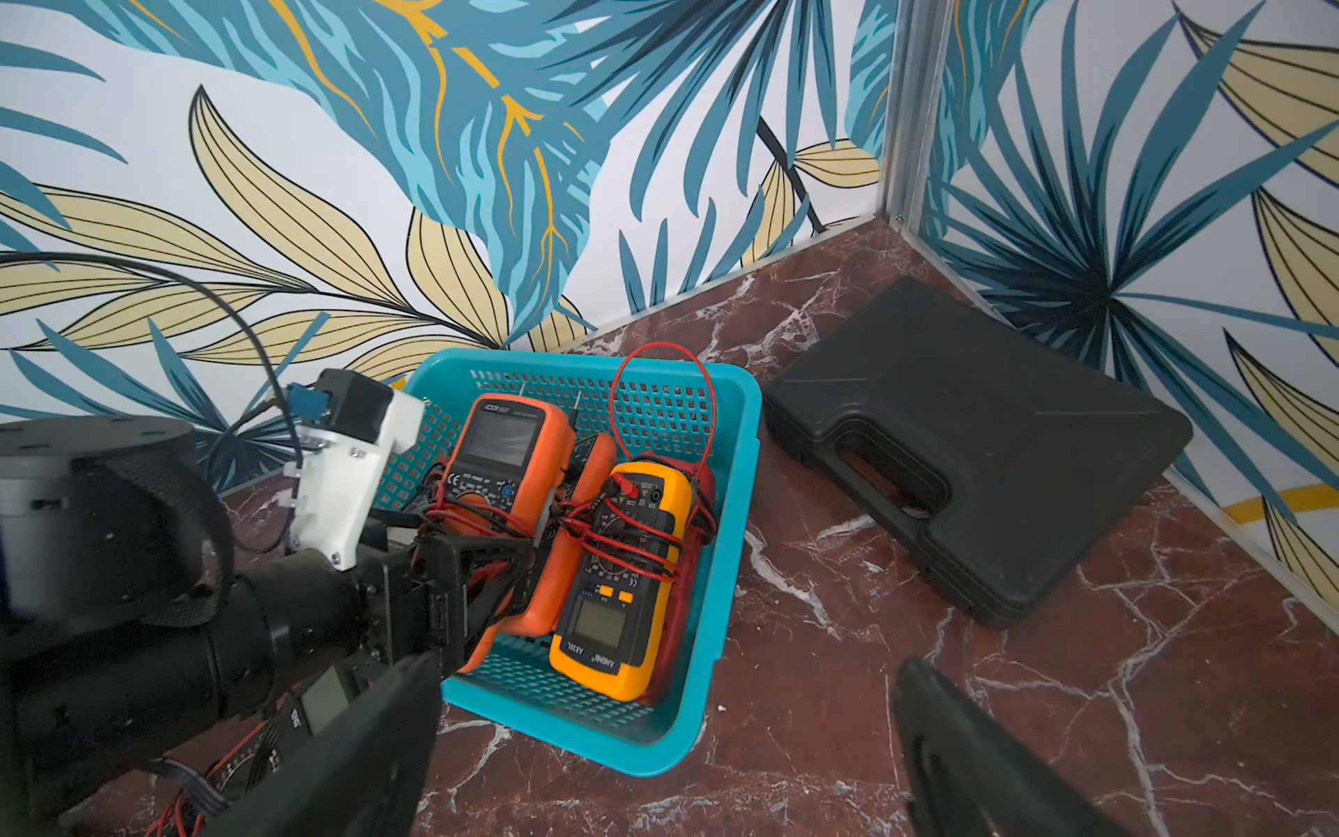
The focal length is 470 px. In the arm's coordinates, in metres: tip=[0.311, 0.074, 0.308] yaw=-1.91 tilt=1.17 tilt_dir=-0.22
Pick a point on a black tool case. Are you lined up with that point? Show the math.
Black tool case: pixel (1020, 446)
Where the gripper would land, going straight down: (774, 783)
Offset right in the picture ≈ 0.202 m
Offset up in the picture ≈ 0.175 m
Picture right, in the arm's axes = (cos(yaw), sin(yaw)) = (cos(-1.91), sin(-1.91)) = (-0.333, -0.943)
Picture up, in the arm's axes = (-sin(yaw), cos(yaw)) = (0.943, -0.333)
Move = offset right * picture right + offset up * picture up = 0.202 * (-0.333, -0.943) + 0.175 * (0.943, -0.333) = (0.098, -0.249) m
Goal = tip + move = (0.311, 0.074) + (0.098, -0.249) = (0.409, -0.175) m
Length of the move = sqrt(0.098^2 + (-0.249)^2) = 0.268 m
Lined up (within 0.02 m)? 0.268 >= 0.02, so no
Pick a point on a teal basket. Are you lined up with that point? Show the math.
Teal basket: pixel (639, 739)
Where the gripper would land, going straight down: (774, 783)
Offset right in the picture ≈ -0.065 m
Offset up in the picture ≈ 0.013 m
Picture right, in the arm's axes = (cos(yaw), sin(yaw)) = (cos(-1.91), sin(-1.91)) = (-0.333, -0.943)
Picture up, in the arm's axes = (-sin(yaw), cos(yaw)) = (0.943, -0.333)
Move = offset right * picture right + offset up * picture up = -0.065 * (-0.333, -0.943) + 0.013 * (0.943, -0.333) = (0.034, 0.057) m
Goal = tip + move = (0.311, 0.074) + (0.034, 0.057) = (0.345, 0.131) m
Length of the move = sqrt(0.034^2 + 0.057^2) = 0.066 m
Lined up (within 0.02 m)? 0.066 >= 0.02, so no
